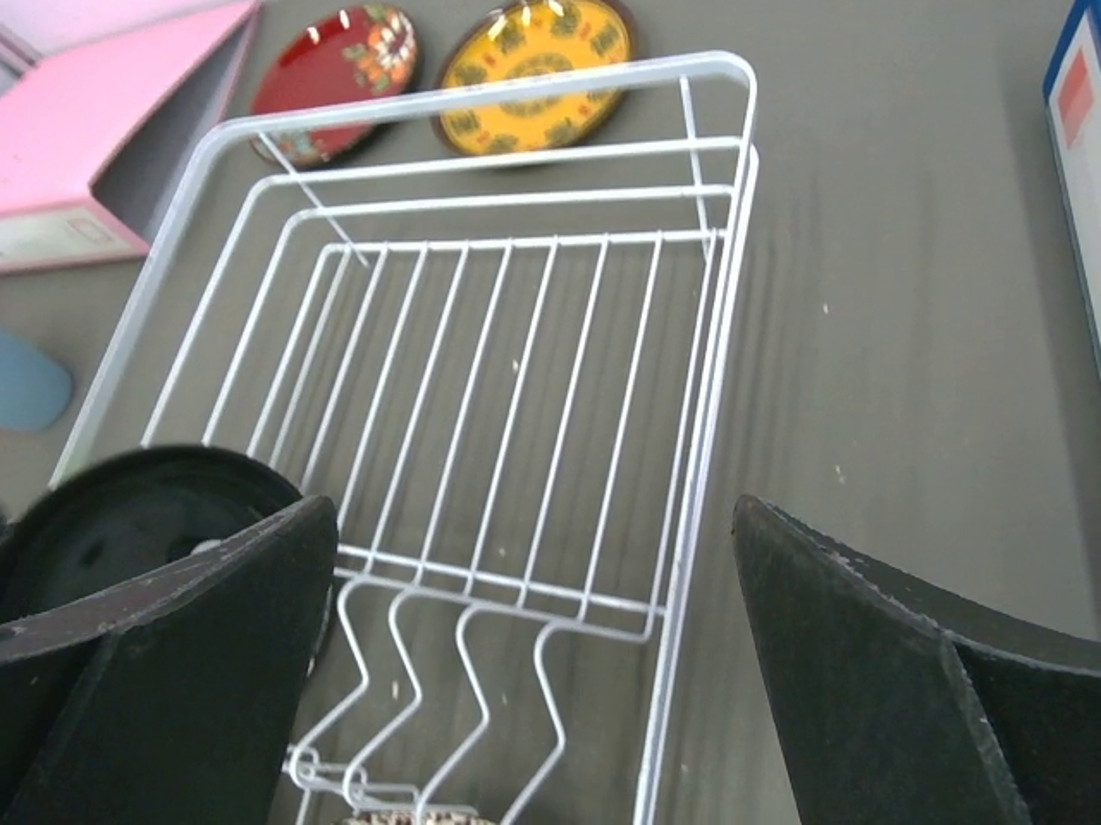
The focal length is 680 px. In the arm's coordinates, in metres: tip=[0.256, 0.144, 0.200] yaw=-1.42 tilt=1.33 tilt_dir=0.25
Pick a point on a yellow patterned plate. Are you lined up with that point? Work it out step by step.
Yellow patterned plate: pixel (528, 38)
Where the gripper would land, going straight down: (688, 625)
Gap right in the picture ≈ -0.073 m
Gap up in the picture ≈ 0.408 m
Picture right, in the arm's axes = (cos(yaw), sin(yaw)) = (cos(-1.42), sin(-1.42)) = (0.150, -0.989)
Picture up, in the arm's axes = (-sin(yaw), cos(yaw)) = (0.989, 0.150)
Move = gap right × picture right + gap up × picture up = -0.073 × (0.150, -0.989) + 0.408 × (0.989, 0.150) = (0.393, 0.133) m
New position = tip + move = (0.256, 0.144) + (0.393, 0.133) = (0.649, 0.277) m
Distance to move = √(0.393² + 0.133²) = 0.415 m
Lined up (within 0.02 m)? 0.415 ≥ 0.02, so no
